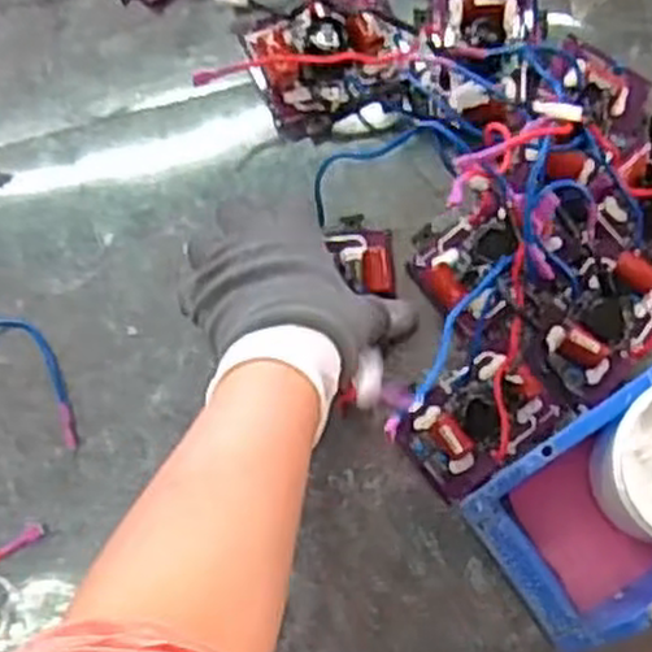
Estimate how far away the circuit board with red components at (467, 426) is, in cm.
58.5
